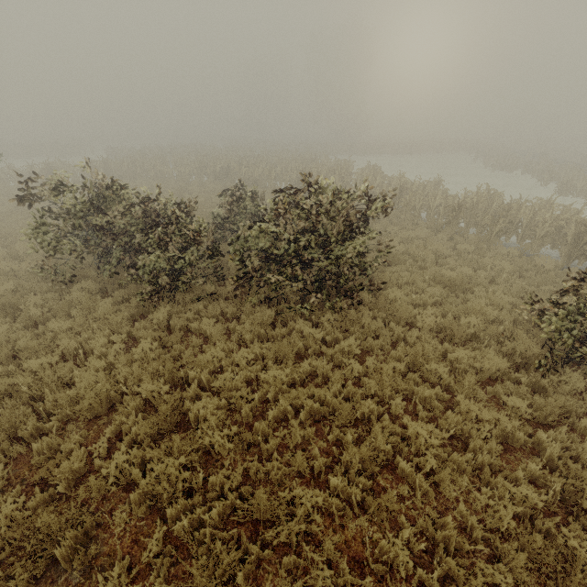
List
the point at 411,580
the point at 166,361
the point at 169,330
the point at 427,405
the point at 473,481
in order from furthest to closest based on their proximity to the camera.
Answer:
the point at 169,330 > the point at 166,361 > the point at 427,405 > the point at 473,481 > the point at 411,580

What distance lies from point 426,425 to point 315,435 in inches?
74.1

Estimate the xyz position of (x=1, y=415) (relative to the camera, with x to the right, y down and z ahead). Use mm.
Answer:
(-5214, 2169, 5238)

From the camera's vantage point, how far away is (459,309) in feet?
25.8

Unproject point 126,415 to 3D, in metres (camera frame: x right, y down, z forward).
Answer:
(-3.07, 2.25, 5.38)

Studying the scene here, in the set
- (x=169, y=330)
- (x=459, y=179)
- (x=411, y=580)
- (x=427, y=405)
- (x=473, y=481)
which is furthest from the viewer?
(x=459, y=179)

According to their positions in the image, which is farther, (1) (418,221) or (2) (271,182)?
(2) (271,182)

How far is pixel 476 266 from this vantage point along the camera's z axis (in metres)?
10.7

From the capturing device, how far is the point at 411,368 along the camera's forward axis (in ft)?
21.4

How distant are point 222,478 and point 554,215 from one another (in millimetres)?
15548

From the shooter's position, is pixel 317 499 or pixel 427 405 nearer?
pixel 317 499

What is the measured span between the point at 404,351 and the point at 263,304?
4.16 m

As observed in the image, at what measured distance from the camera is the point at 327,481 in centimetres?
457

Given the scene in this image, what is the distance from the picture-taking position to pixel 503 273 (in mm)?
9844

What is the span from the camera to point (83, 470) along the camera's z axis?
465 cm

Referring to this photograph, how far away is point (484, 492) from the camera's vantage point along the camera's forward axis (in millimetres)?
4270

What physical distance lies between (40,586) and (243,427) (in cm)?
291

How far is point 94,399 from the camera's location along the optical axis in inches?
208

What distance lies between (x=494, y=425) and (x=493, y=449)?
651mm

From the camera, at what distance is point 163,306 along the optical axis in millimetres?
7906

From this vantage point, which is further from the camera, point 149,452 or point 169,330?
point 169,330
